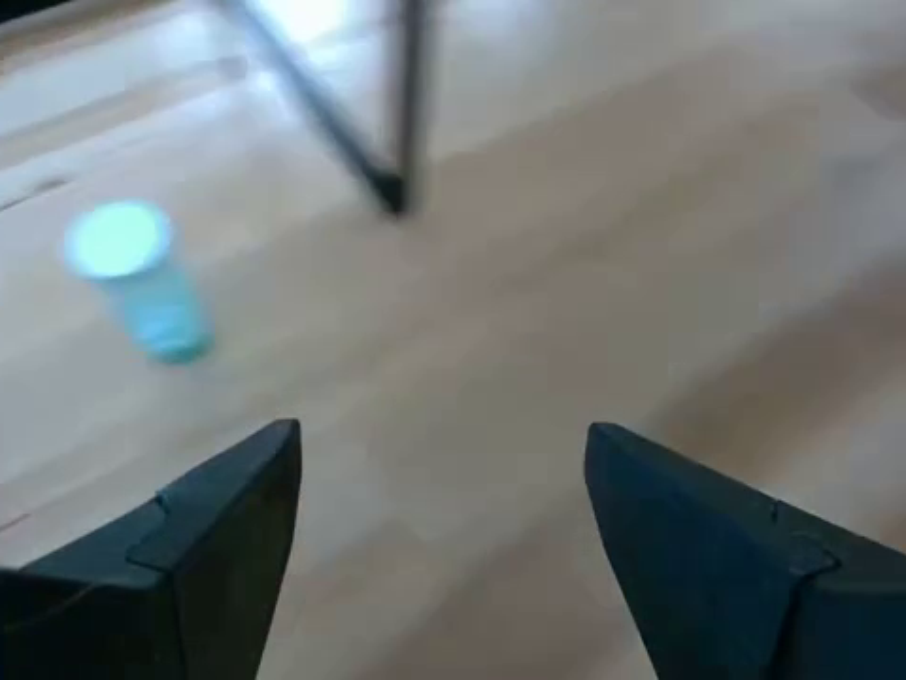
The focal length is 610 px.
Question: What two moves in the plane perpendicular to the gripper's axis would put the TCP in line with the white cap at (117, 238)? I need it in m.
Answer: left by 0.094 m, then up by 0.023 m

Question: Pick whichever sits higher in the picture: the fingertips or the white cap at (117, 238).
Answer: the white cap at (117, 238)

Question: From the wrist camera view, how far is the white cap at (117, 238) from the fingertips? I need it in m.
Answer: roughly 0.128 m

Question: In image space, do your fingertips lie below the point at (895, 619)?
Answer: no

